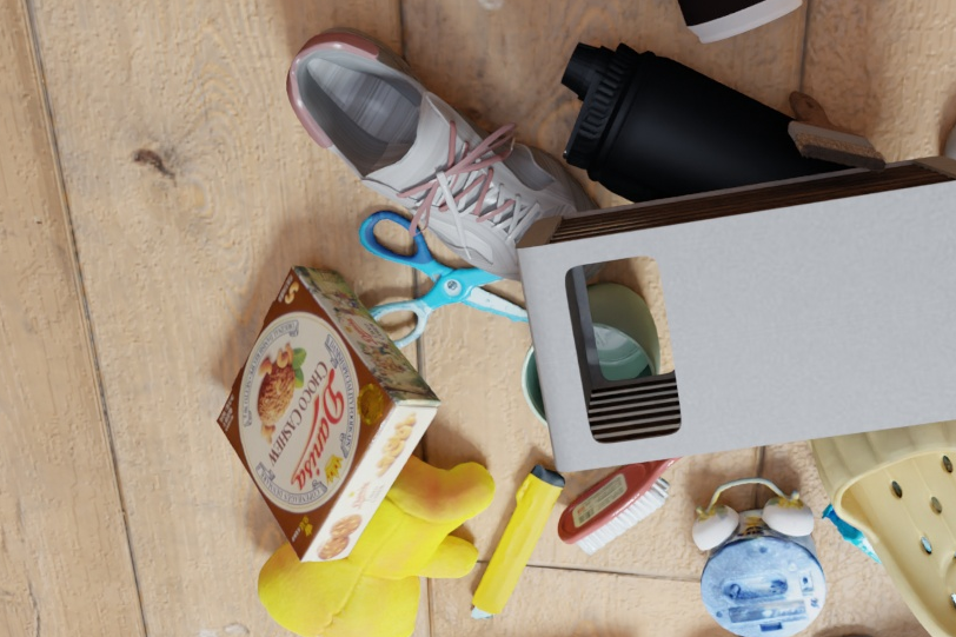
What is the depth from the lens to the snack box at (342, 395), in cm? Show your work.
Edges: (295, 267), (334, 560)
Real span across the line of sight ≈ 20.2 cm
Span in pixels = √((334 - 295)² + (560 - 267)²) = 296 px
Focal length ≈ 1080 px
Depth = focal length · real span / span in pixels = 1080 · 20.2 / 296 = 73.7 cm
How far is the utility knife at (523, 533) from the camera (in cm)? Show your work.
Edges: (550, 469), (480, 620)
Real span across the line of sight ≈ 12.7 cm
Span in pixels = √((550 - 480)² + (620 - 469)²) = 166 px
Depth = focal length · real span / span in pixels = 1080 · 12.7 / 166 = 82.6 cm
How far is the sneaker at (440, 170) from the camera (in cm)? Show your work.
Edges: (311, 38), (585, 211)
Real span across the line of sight ≈ 20.1 cm
Span in pixels = √((585 - 311)² + (211 - 38)²) = 324 px
Depth = focal length · real span / span in pixels = 1080 · 20.1 / 324 = 67.0 cm
